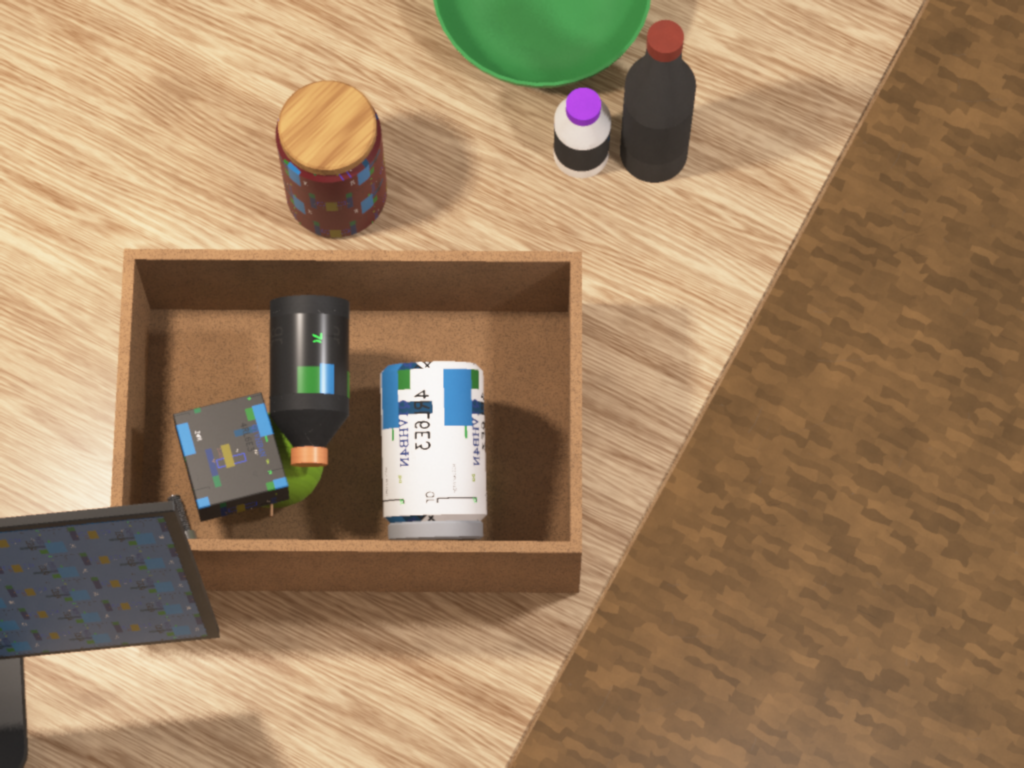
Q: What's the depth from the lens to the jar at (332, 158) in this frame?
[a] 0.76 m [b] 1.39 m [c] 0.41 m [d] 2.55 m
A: d
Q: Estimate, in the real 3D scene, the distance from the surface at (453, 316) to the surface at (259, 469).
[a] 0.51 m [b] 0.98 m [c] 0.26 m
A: c
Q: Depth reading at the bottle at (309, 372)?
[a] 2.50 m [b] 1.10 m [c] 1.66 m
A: a
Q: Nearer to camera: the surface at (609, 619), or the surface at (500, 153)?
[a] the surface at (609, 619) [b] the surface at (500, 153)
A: b
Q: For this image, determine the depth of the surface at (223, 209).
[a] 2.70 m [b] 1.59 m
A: a
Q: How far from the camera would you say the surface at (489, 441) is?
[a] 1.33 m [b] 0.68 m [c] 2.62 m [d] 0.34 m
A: c
